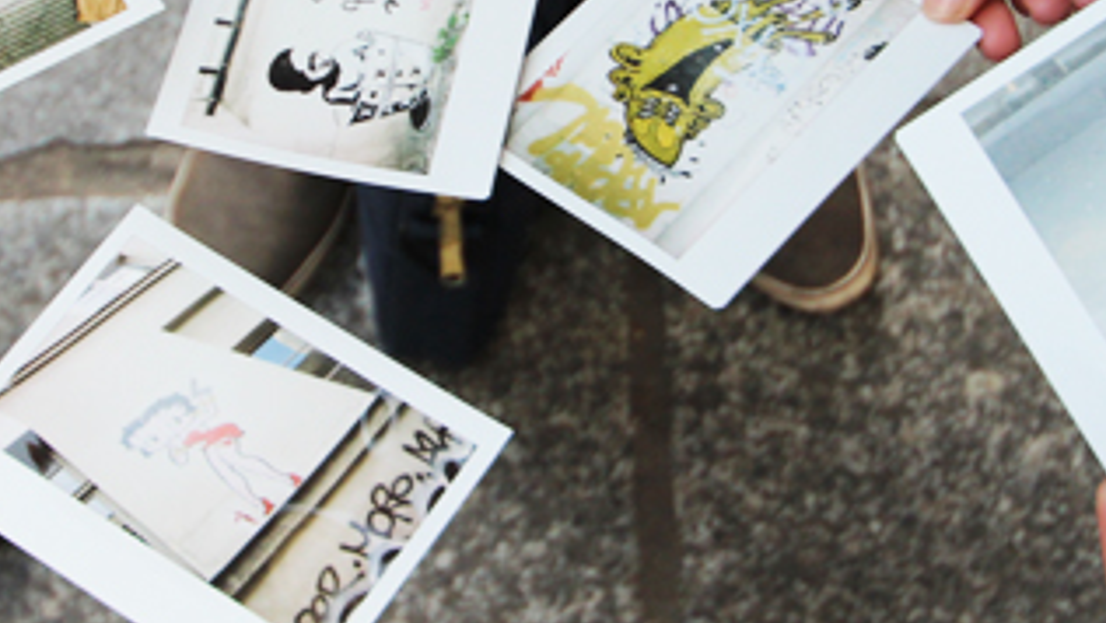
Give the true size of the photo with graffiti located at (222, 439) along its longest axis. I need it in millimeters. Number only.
101
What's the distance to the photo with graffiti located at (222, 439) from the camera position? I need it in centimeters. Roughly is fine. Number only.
48
